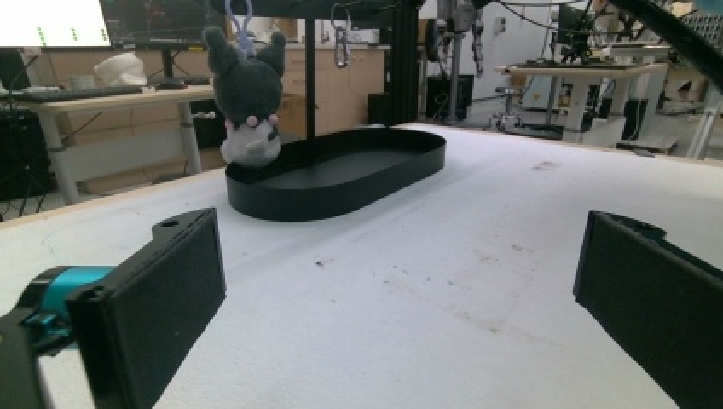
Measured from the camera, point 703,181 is 0.41 m away.
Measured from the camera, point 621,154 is 0.53 m away.
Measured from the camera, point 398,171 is 0.38 m away.
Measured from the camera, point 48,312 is 0.07 m away.
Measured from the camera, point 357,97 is 3.42 m away.
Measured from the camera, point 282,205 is 0.31 m away.
